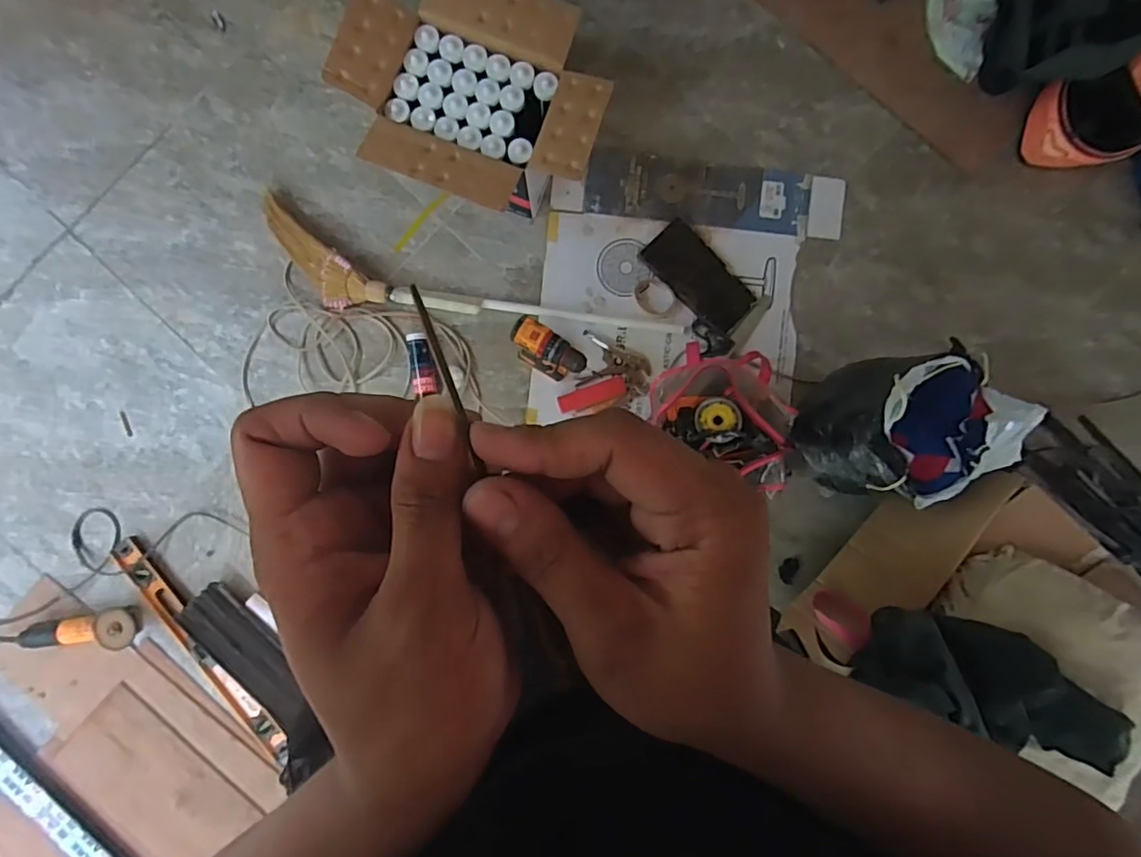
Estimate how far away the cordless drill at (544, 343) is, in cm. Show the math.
Edges: (514, 324), (581, 372)
Real size: about 17.1 cm
Size in pixels = sqrt((581 - 514)^2 + (372 - 324)^2) = 82 px
Focal length: about 570 px
Depth = focal length * real size / size in pixels = 570 * 17.1 / 82 = 118.9 cm
